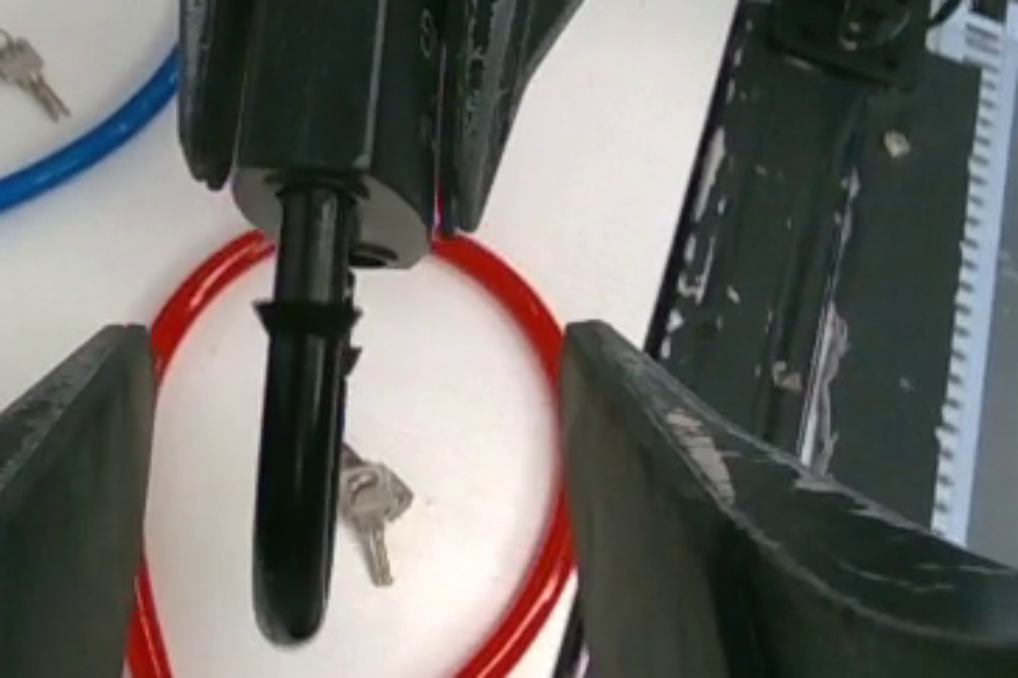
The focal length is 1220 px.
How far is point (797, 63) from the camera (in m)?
0.541
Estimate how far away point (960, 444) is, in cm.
46.3
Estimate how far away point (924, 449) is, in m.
0.458
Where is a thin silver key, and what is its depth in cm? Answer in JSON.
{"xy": [18, 65], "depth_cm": 48.3}
